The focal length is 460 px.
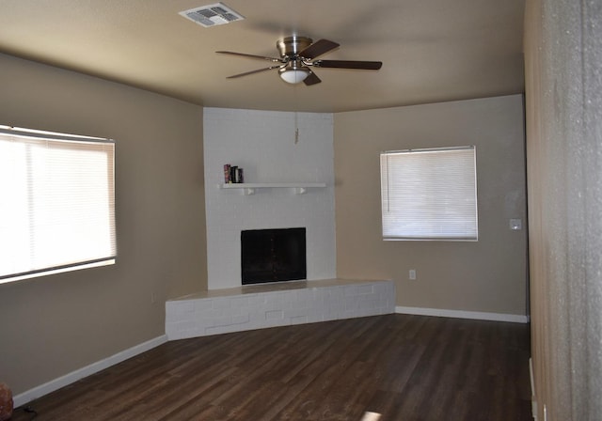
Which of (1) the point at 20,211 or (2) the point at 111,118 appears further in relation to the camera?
(2) the point at 111,118

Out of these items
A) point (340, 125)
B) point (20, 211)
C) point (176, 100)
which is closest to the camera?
point (20, 211)

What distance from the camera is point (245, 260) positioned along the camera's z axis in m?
5.99

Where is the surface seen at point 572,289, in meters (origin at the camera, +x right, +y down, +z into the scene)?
(0.46, 0.14, 0.78)

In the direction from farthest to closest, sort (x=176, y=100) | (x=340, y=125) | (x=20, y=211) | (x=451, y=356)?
1. (x=340, y=125)
2. (x=176, y=100)
3. (x=451, y=356)
4. (x=20, y=211)

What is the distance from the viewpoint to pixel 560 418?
3.57ft

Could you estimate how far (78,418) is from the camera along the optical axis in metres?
3.29

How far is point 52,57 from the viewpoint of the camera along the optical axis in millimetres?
3621

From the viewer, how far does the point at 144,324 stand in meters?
4.82

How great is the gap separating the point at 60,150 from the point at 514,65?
4.09 metres

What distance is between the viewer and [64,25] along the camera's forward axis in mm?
2971

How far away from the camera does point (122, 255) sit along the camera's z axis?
4566 mm

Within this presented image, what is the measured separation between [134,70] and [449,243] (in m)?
4.13

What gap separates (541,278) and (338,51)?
238 centimetres

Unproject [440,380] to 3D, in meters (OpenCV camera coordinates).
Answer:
(1.17, 1.43, 3.83)

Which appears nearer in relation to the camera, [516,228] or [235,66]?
[235,66]

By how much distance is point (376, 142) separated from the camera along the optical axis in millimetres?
6125

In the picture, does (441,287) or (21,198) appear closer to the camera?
(21,198)

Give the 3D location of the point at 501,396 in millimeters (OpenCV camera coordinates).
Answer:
(1537, 1421, 3486)

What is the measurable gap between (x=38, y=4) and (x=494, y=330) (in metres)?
5.18

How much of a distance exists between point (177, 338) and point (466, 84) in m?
4.24

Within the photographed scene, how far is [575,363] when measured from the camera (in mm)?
709

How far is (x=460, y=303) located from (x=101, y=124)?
462 cm
